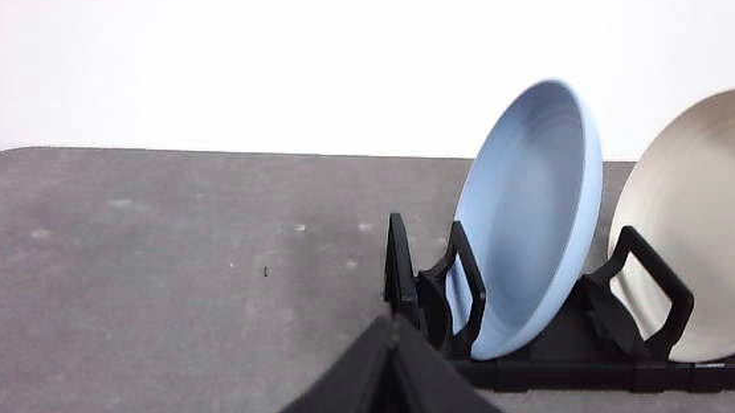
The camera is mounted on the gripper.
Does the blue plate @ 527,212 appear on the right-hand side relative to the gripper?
Yes.
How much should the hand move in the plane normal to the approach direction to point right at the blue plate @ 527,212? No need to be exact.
10 cm to the right; 9 cm down.
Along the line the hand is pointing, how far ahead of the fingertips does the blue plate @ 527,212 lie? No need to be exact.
32 cm.
